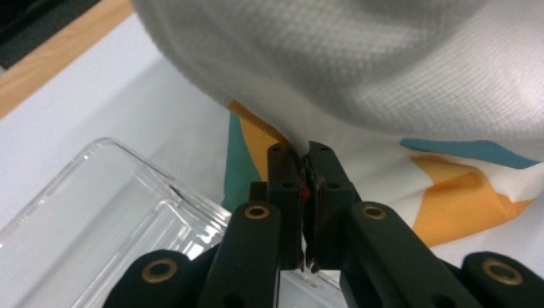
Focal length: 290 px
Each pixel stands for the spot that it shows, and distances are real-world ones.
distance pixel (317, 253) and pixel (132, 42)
29.3 cm.
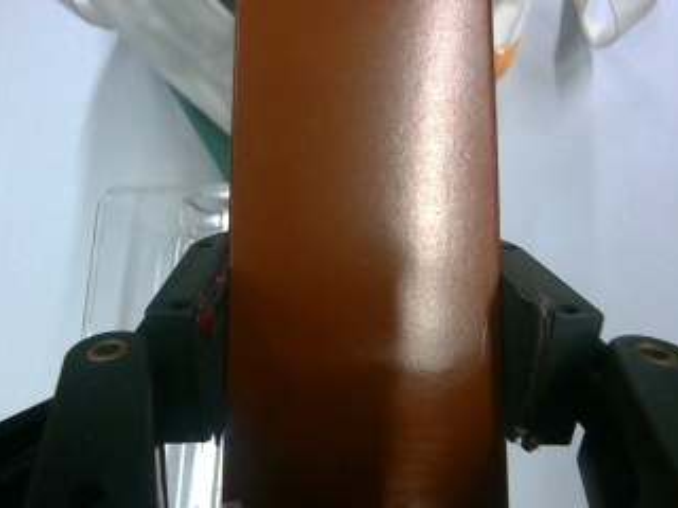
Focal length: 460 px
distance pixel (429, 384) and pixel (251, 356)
3.3 cm.
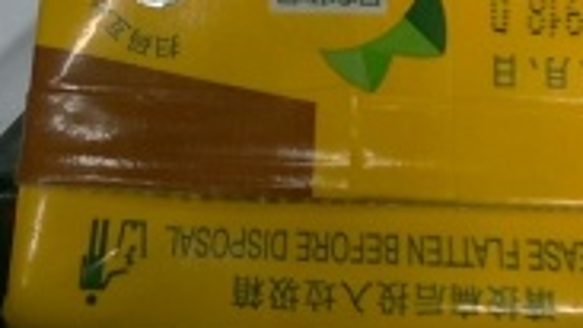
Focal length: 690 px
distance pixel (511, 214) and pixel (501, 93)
1.2 cm.
